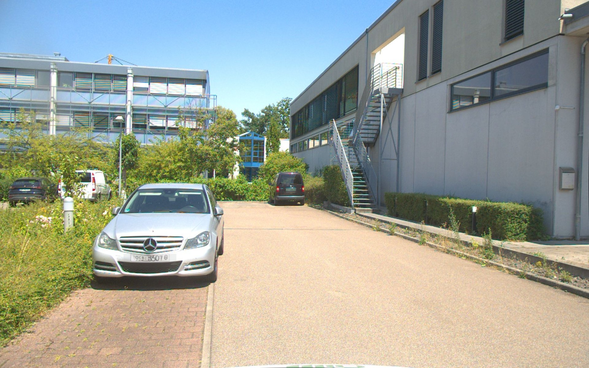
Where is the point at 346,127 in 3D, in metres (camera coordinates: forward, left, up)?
(31.89, -3.04, 3.30)

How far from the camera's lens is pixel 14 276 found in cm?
530

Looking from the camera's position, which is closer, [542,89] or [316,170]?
[542,89]

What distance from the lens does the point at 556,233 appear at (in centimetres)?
1199

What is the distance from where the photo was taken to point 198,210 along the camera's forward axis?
8.38 m

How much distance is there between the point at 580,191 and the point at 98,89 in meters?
44.6

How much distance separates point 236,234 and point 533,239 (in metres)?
7.76

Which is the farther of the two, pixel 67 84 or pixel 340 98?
pixel 67 84

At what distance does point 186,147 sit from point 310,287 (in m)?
27.3

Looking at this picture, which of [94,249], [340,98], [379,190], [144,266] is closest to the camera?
[144,266]

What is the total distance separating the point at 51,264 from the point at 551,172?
1107 cm

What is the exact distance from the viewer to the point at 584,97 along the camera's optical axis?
11.9m

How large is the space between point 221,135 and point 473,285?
28.8 metres

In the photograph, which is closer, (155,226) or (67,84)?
(155,226)

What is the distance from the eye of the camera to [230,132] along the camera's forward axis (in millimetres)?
36414

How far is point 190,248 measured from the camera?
23.5 ft

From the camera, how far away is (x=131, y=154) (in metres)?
27.8

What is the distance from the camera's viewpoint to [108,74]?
4136 cm

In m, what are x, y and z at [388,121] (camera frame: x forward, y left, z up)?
(24.01, -4.31, 2.73)

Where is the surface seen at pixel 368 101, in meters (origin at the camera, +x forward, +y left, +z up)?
(23.35, -3.27, 3.56)

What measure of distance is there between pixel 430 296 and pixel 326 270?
2243 mm

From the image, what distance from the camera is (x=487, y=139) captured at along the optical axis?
15125mm

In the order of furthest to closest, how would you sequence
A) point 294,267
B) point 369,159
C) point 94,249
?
point 369,159 → point 294,267 → point 94,249
